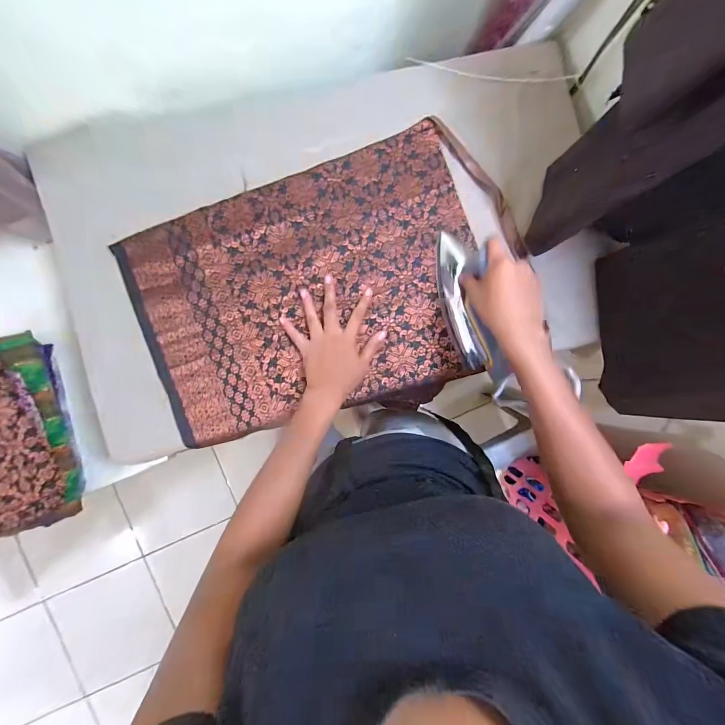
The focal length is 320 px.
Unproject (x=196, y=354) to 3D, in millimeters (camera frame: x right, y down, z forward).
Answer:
(-239, -11, 465)

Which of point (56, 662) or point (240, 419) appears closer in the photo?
point (240, 419)

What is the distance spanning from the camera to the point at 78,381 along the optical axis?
0.60 meters

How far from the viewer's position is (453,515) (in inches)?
10.09

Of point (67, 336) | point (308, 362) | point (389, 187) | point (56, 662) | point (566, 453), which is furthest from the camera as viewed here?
point (56, 662)

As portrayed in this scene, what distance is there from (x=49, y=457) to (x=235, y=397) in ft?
1.02

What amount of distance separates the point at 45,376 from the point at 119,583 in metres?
1.52

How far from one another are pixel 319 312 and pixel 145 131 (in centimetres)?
43.6

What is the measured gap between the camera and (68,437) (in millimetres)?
566

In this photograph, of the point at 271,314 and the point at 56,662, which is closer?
the point at 271,314

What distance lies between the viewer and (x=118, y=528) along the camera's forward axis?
1.47m

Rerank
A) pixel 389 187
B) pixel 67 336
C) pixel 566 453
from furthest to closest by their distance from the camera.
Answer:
pixel 67 336, pixel 389 187, pixel 566 453

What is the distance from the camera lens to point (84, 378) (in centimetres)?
60.8

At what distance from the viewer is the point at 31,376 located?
518 millimetres

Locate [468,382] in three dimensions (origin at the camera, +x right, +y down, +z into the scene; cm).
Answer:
(42.6, 8.0, 129.1)

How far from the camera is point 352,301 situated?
478mm

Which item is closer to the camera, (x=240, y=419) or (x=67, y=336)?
(x=240, y=419)

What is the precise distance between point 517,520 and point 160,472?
1811 mm

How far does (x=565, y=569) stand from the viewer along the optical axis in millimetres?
207

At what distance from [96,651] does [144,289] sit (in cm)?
192.6

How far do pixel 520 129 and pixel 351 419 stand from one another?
39.82 inches

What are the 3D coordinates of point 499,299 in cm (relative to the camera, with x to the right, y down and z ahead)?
(15.6, -7.1, 36.8)

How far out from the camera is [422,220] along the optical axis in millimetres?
485
